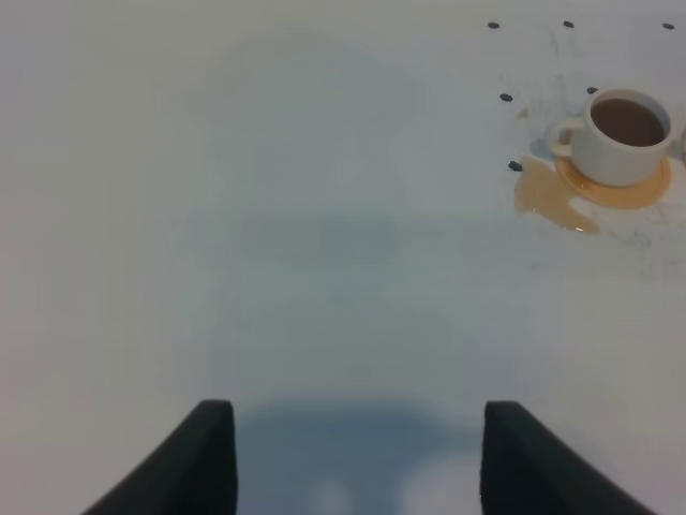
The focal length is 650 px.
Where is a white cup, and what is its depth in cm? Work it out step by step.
Position in the image: (613, 163)
Edges: (584, 175), (642, 92)
Size in pixels = √((642 - 584)² + (175 - 92)²) = 101 px
Actual size ≈ 6.0 cm
Distance = focal length × actual size / size in pixels = 650 × 6.0 / 101 = 38.6 cm
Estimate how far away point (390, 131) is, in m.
0.421
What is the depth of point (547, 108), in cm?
43.3
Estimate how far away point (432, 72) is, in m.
0.455
